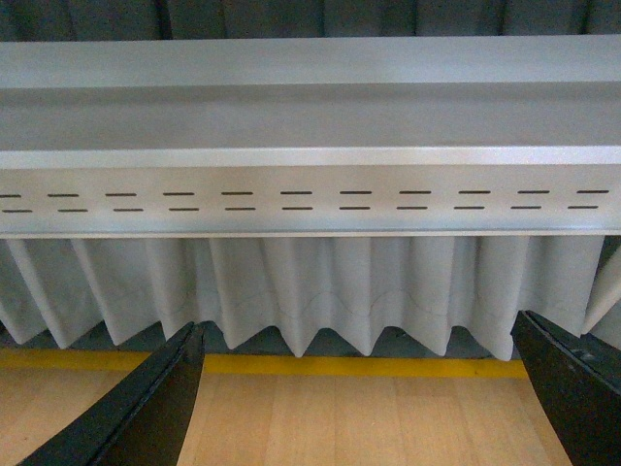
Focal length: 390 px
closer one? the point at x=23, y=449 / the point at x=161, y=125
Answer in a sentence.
The closer one is the point at x=161, y=125.
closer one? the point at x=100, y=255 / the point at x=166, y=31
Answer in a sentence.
The closer one is the point at x=166, y=31.
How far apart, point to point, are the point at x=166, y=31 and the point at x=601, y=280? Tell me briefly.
Around 32 inches, point to point.
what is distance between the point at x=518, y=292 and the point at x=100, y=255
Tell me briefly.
roughly 30 inches
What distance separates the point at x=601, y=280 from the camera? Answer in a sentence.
The depth is 26 inches.
